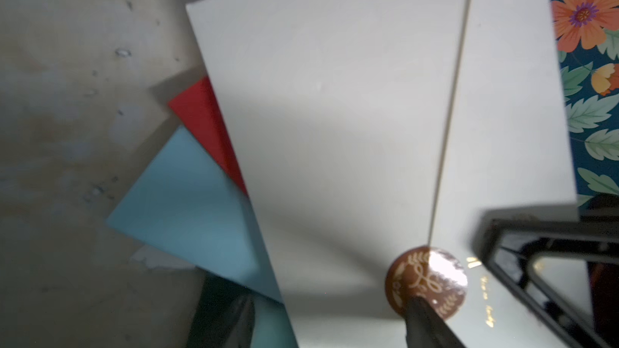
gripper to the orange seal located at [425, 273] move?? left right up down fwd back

right 3.4 centimetres, up 1.1 centimetres and forward 0.6 centimetres

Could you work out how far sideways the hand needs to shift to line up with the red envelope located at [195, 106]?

left 4.6 centimetres

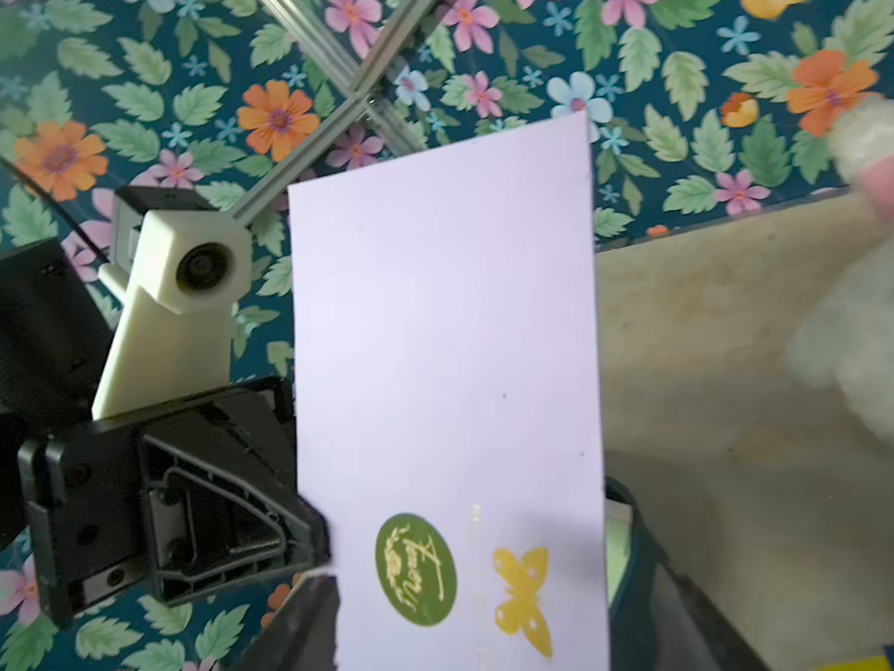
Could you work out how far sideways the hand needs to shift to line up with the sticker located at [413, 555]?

left 1.9 centimetres

